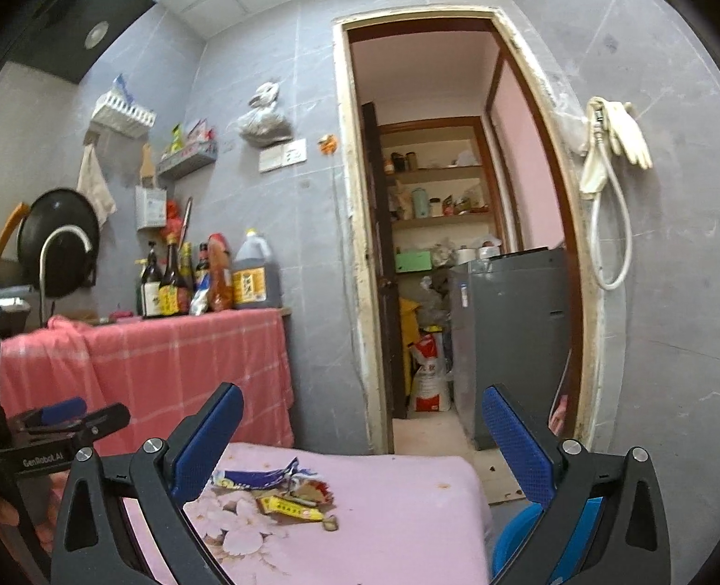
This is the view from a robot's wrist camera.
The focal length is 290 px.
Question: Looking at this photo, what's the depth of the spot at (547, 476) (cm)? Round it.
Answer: The depth is 6 cm.

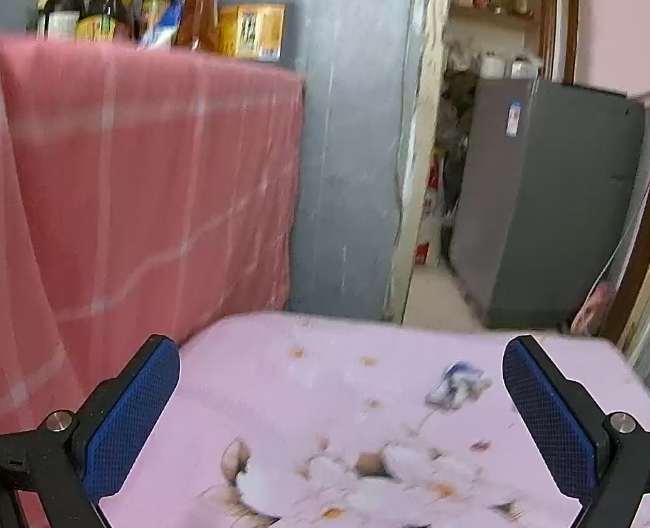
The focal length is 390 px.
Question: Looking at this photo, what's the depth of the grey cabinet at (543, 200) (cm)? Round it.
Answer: The depth is 103 cm.

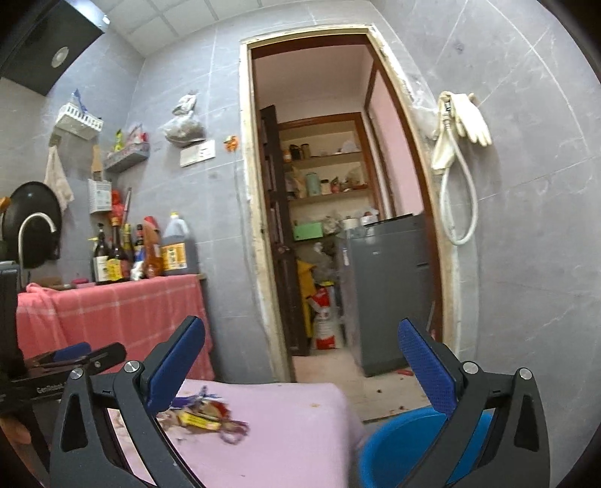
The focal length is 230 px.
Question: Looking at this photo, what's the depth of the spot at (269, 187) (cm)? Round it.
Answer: The depth is 167 cm.

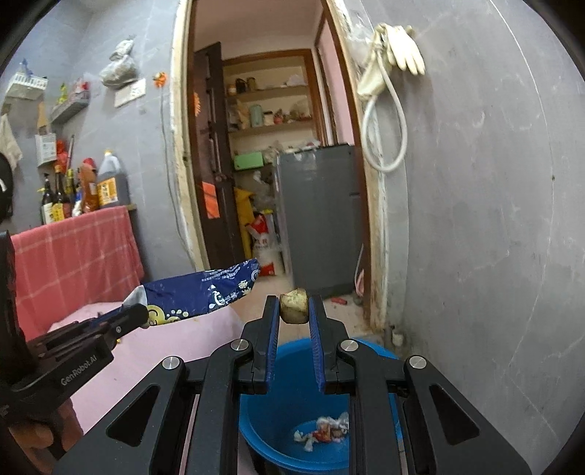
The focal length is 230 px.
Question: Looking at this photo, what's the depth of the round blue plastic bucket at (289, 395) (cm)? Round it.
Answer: The depth is 39 cm.

